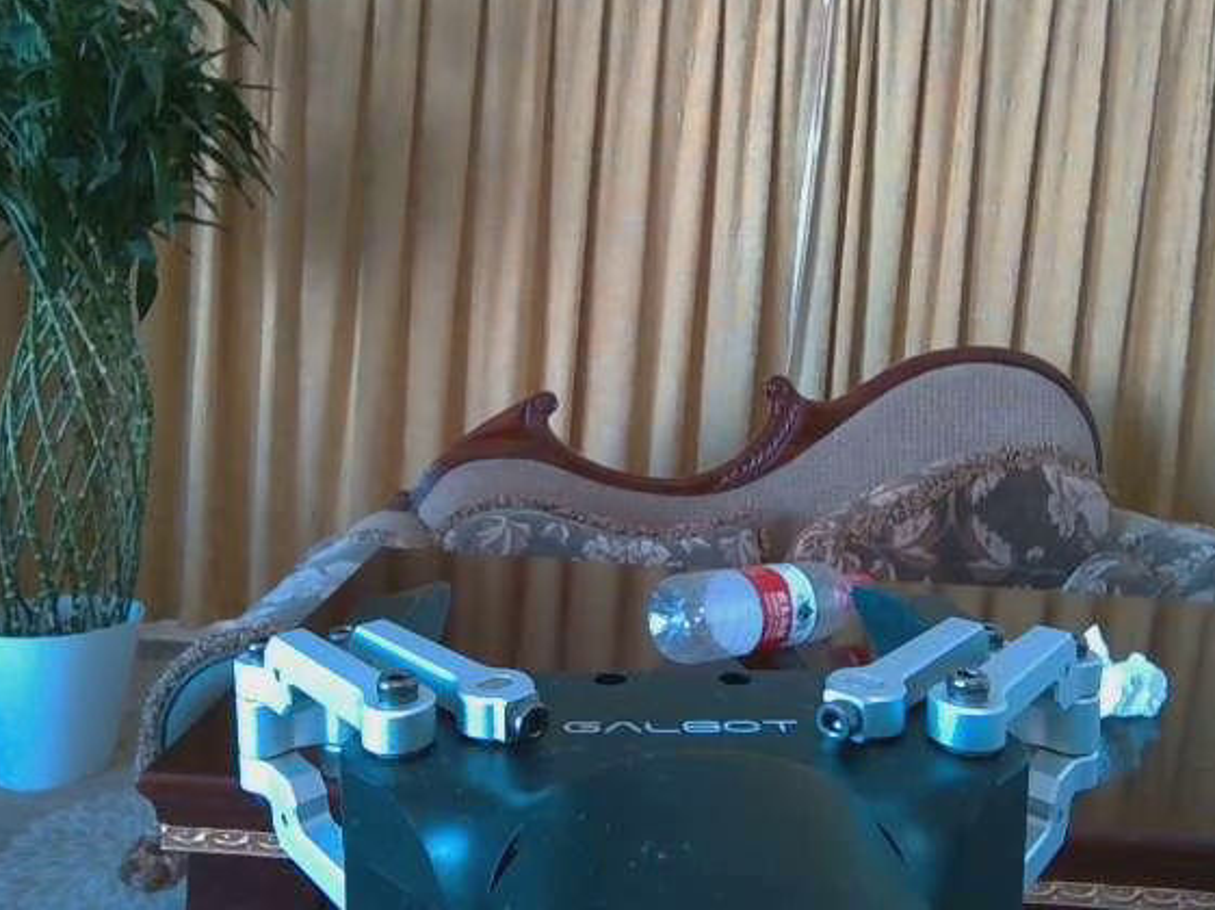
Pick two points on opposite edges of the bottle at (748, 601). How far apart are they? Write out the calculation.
Physical size ≈ 6.4 cm
Edge pixels: (745, 568), (755, 656)
Apparent size = sqrt((755 - 745)^2 + (656 - 568)^2) = 89 px
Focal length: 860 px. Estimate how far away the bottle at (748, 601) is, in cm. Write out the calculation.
Depth = focal length * physical size / apparent size = 860 * 6.4 / 89 = 61.8 cm
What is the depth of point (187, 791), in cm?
41.9
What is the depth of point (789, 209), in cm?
251.6
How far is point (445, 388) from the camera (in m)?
2.545
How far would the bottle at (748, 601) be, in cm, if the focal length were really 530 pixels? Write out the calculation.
Depth = focal length * physical size / apparent size = 530 * 6.4 / 89 = 38.1 cm
